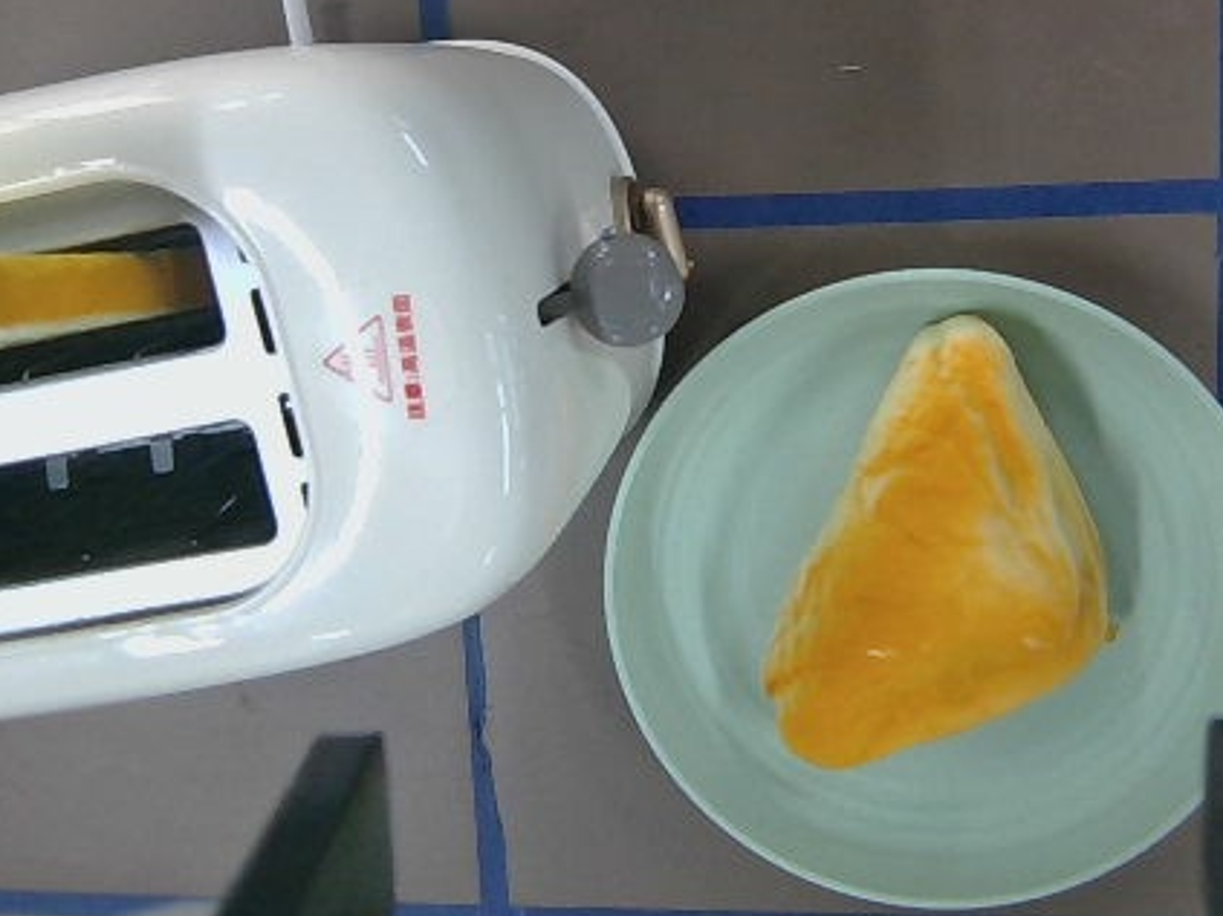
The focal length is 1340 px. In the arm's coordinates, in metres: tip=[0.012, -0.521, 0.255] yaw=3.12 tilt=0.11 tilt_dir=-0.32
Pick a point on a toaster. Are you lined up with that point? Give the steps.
Toaster: pixel (299, 469)
Spot straight below the gripper: (820, 391)
Gap right in the picture ≈ -0.102 m
Gap up in the picture ≈ 0.011 m (measured in the arm's xy plane; from this camera angle, the point appears below the landing spot)
Picture right, in the arm's axes = (cos(yaw), sin(yaw)) = (cos(3.12), sin(3.12)) = (-1.000, 0.022)
Picture up, in the arm's axes = (-sin(yaw), cos(yaw)) = (-0.022, -1.000)
Move = gap right × picture right + gap up × picture up = -0.102 × (-1.000, 0.022) + 0.011 × (-0.022, -1.000) = (0.102, -0.013) m
Goal = tip + move = (0.012, -0.521) + (0.102, -0.013) = (0.114, -0.534) m
Distance to move = √(0.102² + (-0.013)²) = 0.103 m
Lined up (within 0.02 m)? 0.103 ≥ 0.02, so no
